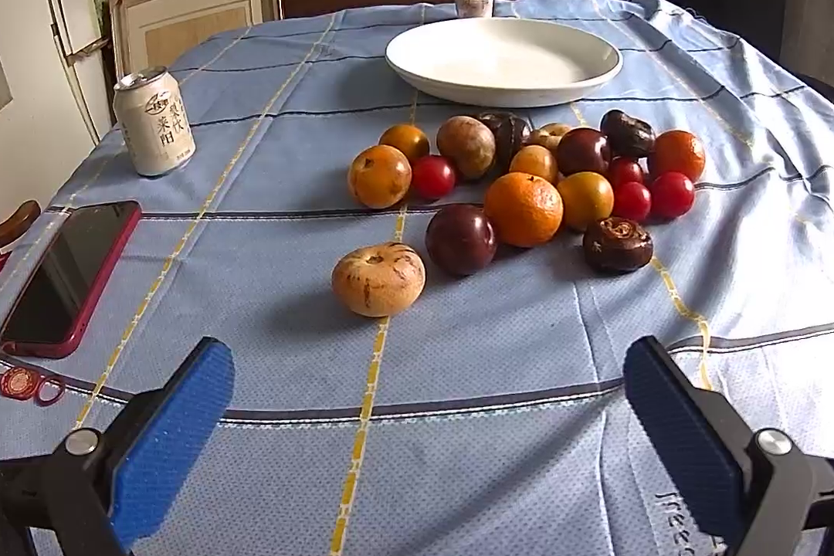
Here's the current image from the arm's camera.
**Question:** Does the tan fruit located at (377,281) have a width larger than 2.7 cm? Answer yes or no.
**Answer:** yes

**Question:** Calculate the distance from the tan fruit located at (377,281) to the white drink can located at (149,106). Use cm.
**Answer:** 27.4 cm

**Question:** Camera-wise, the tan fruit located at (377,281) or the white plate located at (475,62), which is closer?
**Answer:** the tan fruit

